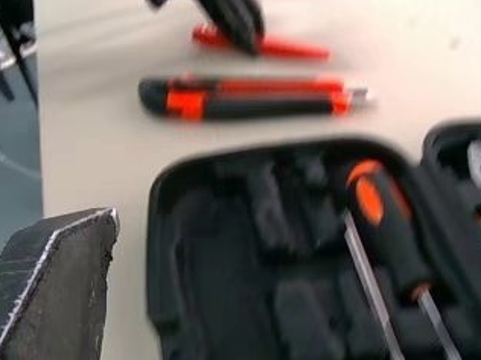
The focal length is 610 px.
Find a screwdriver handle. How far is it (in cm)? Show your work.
Position in the image: (378, 202)
Opposite edges: (369, 240), (411, 218)
Apparent span = √((411 − 369)² + (240 − 218)²) = 47 px
Actual span ≈ 2.3 cm
Depth = focal length × actual span ÷ apparent span = 610 × 2.3 ÷ 47 = 29.9 cm
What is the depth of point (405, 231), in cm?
28.9
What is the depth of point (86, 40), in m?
0.463
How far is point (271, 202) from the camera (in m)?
0.303
